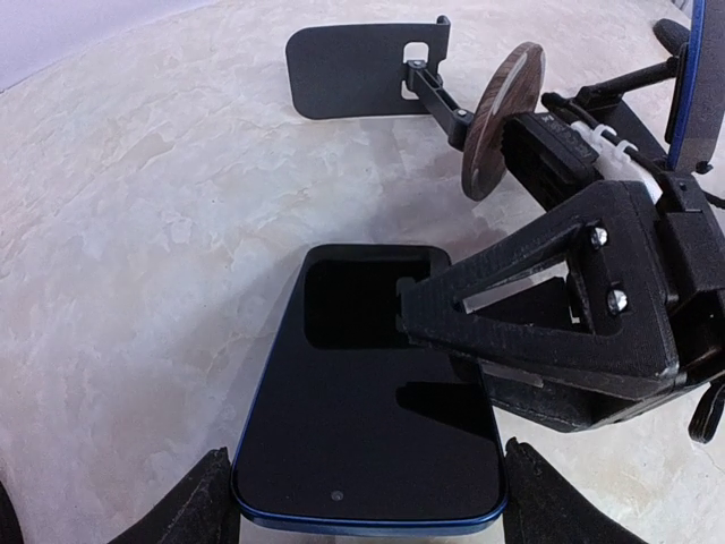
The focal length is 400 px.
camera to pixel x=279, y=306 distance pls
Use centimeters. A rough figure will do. Roughly 20 centimeters.
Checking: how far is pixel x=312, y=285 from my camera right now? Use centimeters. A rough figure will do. That's 15 centimeters.
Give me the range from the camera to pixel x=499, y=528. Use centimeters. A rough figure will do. It's about 16 centimeters away.
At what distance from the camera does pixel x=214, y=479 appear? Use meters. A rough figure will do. The camera is 0.08 meters from pixel x=214, y=479.
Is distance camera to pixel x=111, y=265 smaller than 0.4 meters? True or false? true
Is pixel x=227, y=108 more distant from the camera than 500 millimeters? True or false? false
